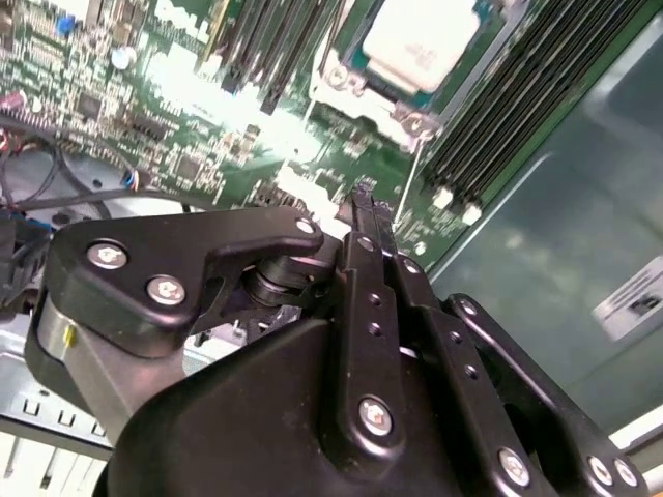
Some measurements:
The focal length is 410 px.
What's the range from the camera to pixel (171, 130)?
223 mm.

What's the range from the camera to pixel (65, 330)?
71 mm.

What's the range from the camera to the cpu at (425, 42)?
189 mm.

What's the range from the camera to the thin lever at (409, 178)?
234 mm.

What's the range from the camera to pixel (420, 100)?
207 mm.

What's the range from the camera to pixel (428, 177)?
232 mm.

